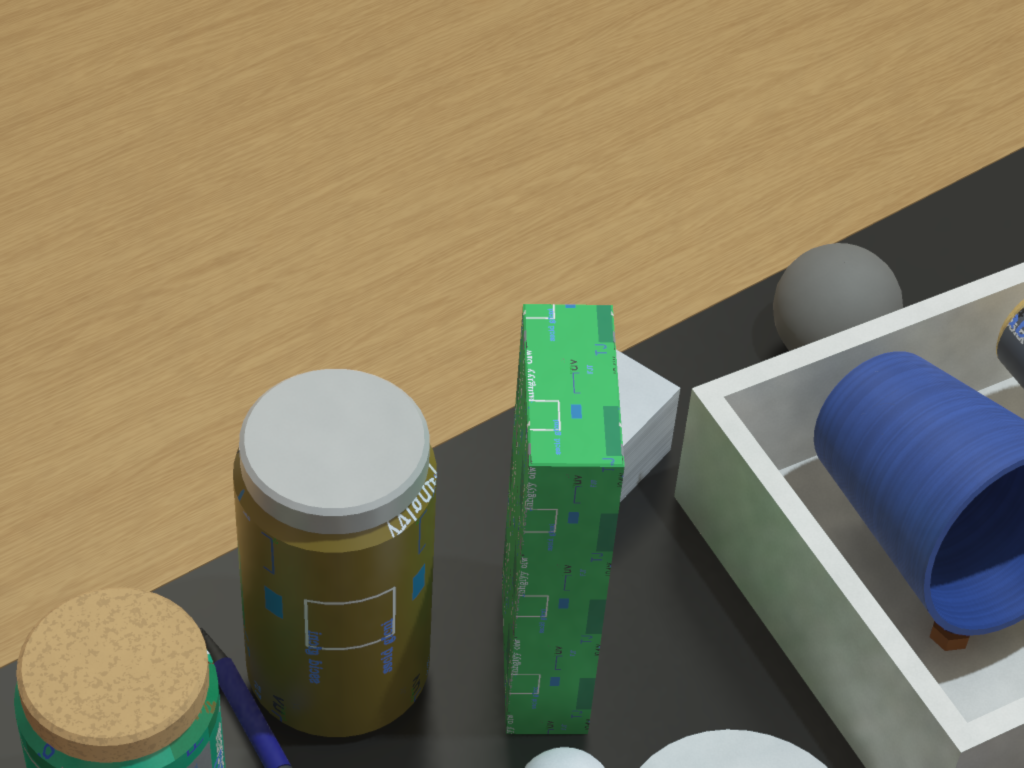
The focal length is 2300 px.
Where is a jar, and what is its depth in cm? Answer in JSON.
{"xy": [336, 550], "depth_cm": 84.3}
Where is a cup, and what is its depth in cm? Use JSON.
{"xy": [923, 479], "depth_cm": 91.9}
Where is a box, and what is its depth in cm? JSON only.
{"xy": [560, 515], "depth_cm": 83.8}
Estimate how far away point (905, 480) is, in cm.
92.6
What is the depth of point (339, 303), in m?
2.093
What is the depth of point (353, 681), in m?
0.909
